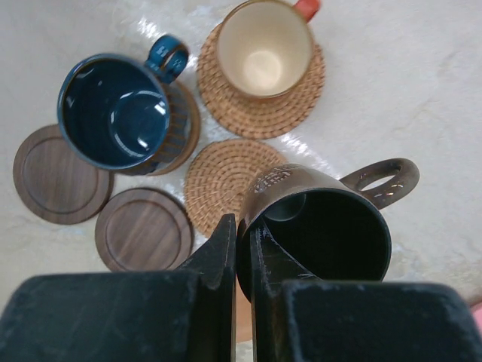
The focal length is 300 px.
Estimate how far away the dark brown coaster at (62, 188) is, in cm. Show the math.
Physical size ≈ 8.9 cm
Edge pixels: (20, 147), (95, 214)
Size in pixels = sqrt((95 - 20)^2 + (214 - 147)^2) = 101 px
Distance from the camera = focal length * physical size / size in pixels = 300 * 8.9 / 101 = 26.4 cm
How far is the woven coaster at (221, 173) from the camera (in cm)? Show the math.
Physical size ≈ 8.9 cm
Edge pixels: (191, 221), (255, 141)
Size in pixels = sqrt((255 - 191)^2 + (221 - 141)^2) = 102 px
Distance from the camera = focal length * physical size / size in pixels = 300 * 8.9 / 102 = 26.2 cm
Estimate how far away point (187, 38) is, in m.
0.252
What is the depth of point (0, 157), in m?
0.266
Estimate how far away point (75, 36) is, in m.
0.254
